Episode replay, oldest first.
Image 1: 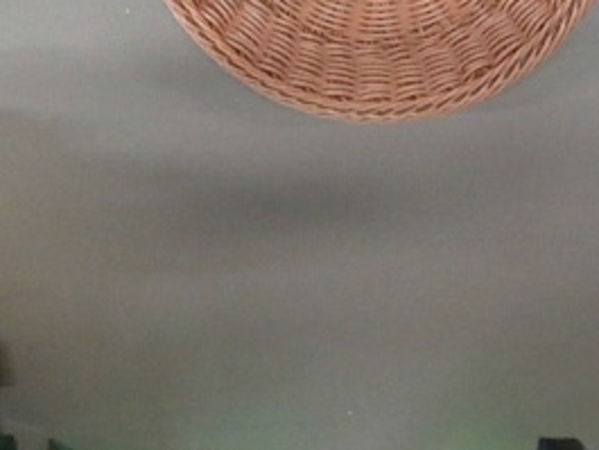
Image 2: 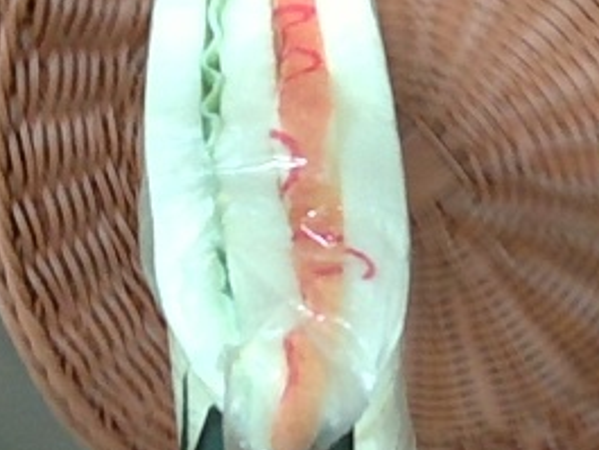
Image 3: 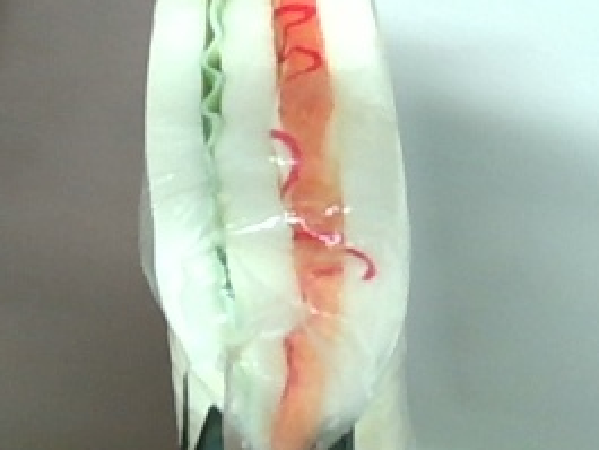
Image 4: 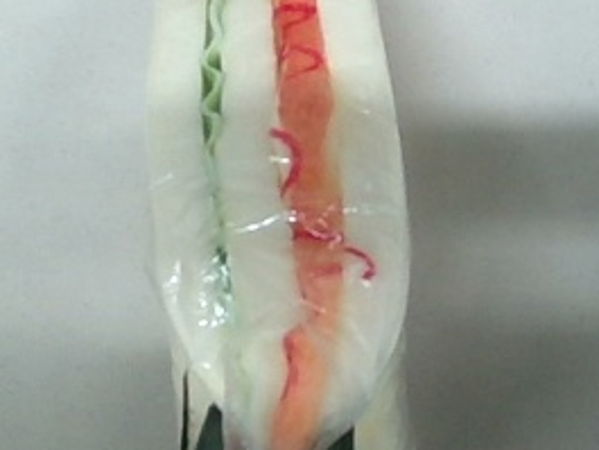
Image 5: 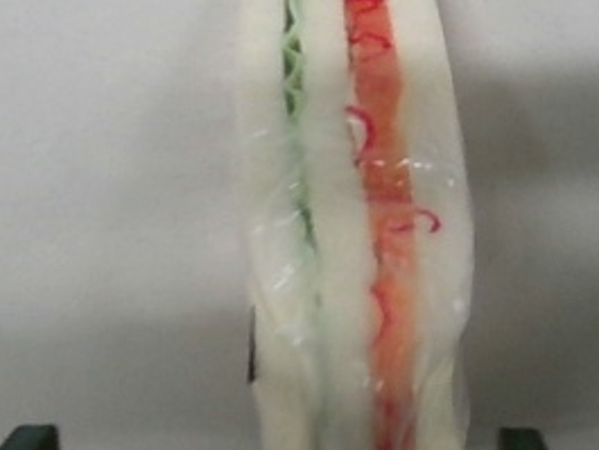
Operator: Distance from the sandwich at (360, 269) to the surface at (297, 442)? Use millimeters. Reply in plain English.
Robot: 36 mm
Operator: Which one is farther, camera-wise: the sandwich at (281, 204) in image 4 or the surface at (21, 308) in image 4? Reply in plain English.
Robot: It's the surface at (21, 308) in image 4.
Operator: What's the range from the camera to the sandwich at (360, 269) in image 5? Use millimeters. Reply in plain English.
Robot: Roughly 182 mm from the viewpoint.
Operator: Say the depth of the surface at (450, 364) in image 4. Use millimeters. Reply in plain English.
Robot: 269 mm from the camera.
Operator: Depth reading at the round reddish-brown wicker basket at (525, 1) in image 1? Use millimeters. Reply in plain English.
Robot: About 534 mm.
